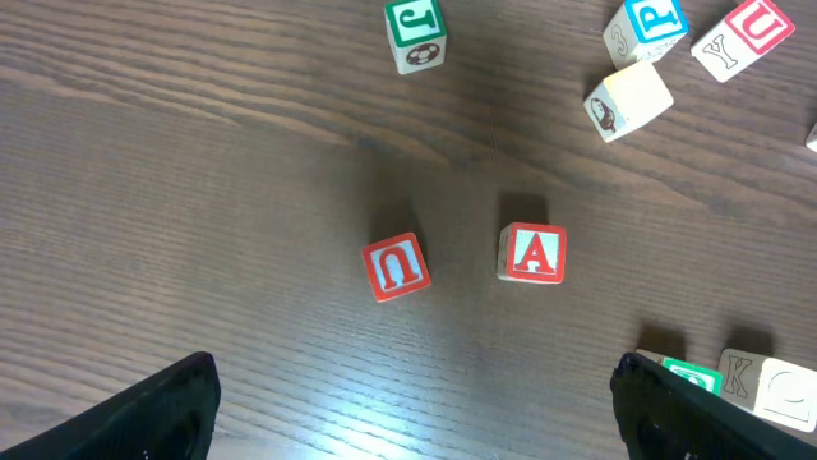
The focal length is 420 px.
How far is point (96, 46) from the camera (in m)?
0.271
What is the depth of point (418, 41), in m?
0.235
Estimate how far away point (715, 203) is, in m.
0.250
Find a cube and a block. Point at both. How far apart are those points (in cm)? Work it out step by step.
Cube: pixel (415, 26), depth ≈ 23.6 cm
Block: pixel (392, 256), depth ≈ 21.8 cm
Gap in the image plane ≈ 13.1 cm
Depth gap = 23.6 - 21.8 = 1.8 cm
Distance = √(gap in the image plane² + depth gap²) = √(13.1² + 1.8²) = 13.2 cm
